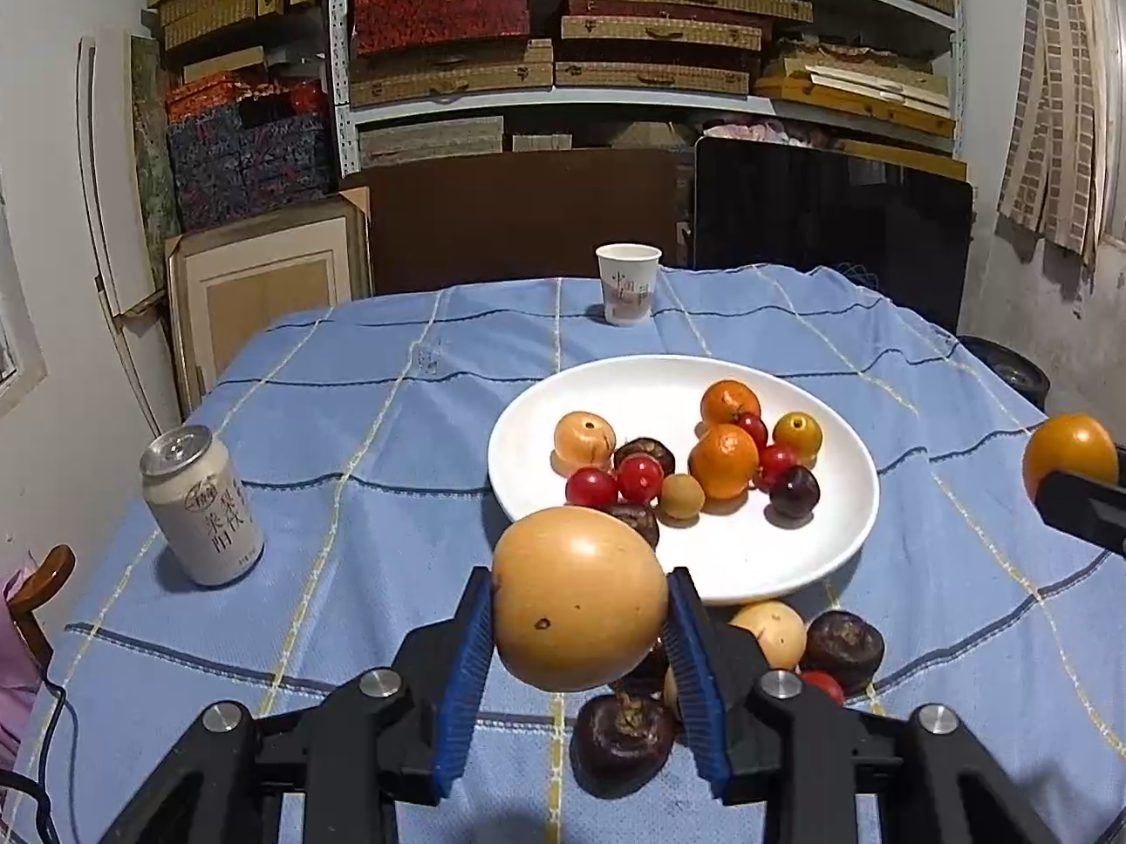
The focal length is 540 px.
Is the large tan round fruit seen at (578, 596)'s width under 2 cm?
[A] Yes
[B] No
[B] No

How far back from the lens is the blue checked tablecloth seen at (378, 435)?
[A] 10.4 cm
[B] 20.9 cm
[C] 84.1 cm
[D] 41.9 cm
[D] 41.9 cm

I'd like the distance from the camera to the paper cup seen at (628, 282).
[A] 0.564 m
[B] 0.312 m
[A] 0.564 m

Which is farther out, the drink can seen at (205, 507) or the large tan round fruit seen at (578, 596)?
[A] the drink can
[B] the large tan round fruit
[A] the drink can

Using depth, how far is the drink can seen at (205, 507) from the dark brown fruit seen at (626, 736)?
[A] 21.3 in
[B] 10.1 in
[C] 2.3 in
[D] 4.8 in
[B] 10.1 in

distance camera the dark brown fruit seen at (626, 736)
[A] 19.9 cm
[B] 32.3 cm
[A] 19.9 cm

